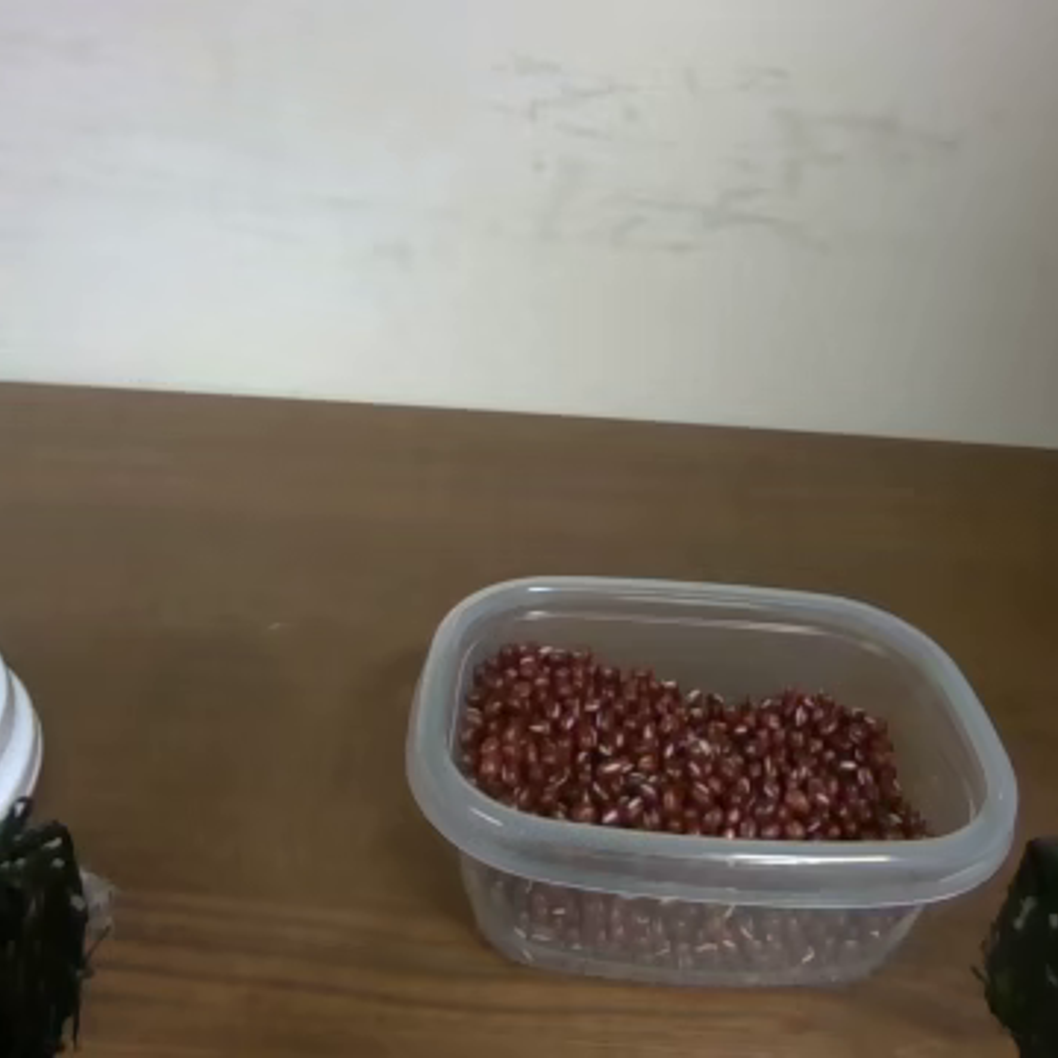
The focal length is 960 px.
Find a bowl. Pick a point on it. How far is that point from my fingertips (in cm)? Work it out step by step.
Where the fingertips would meet: at (551, 878), depth ≈ 9.5 cm
Bowl: at (674, 909), depth ≈ 24.3 cm
Forward = object depth − fingertip depth = 24.3 − 9.5 = 14.8 cm
Right of the fingertips ≈ 3.1 cm
Down from the fingertips ≈ 6.3 cm
Total distance = √(forward² + right² + down²) = √(14.8² + 3.1² + 6.3²) = 16.4 cm
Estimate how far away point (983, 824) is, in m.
0.238
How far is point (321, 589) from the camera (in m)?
0.439
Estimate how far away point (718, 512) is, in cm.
53.1
